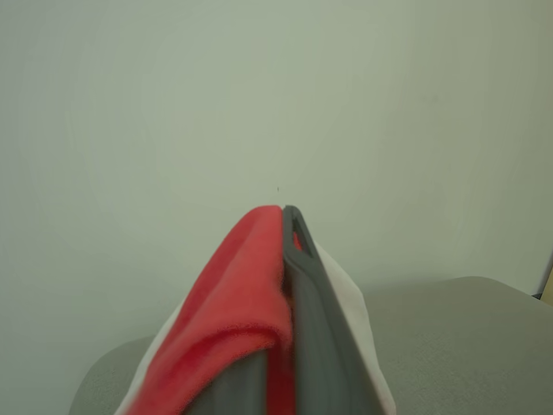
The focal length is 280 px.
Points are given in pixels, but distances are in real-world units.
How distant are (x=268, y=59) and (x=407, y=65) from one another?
0.28 m

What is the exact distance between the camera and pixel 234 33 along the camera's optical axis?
44.9 cm

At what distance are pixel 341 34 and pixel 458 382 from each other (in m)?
0.57

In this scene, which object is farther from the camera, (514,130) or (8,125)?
(514,130)

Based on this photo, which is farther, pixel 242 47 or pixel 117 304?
pixel 117 304

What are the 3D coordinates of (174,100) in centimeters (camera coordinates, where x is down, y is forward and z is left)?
(-17.6, 46.3, 16.7)

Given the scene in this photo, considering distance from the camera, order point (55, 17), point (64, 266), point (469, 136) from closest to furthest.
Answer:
point (55, 17) < point (64, 266) < point (469, 136)

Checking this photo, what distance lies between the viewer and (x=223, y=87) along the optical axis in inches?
18.80

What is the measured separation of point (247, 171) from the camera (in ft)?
1.81

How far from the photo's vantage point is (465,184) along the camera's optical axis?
740 mm

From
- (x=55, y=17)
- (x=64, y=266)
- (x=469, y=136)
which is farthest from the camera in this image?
(x=469, y=136)

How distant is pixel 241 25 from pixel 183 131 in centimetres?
19.4

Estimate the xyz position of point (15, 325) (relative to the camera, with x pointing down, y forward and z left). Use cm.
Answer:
(23.4, 52.9, 51.4)

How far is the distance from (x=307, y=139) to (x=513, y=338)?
503 millimetres

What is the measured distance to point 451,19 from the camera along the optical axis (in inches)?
21.65

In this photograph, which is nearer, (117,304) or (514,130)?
(117,304)

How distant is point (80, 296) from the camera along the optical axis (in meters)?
0.55

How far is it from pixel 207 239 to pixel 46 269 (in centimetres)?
29.7

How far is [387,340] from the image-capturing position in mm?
454

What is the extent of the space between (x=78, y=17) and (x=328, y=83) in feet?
1.33

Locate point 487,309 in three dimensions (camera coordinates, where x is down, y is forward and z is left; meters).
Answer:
(0.198, 0.561, -0.410)

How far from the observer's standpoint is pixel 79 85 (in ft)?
1.36

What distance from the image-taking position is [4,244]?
468 mm
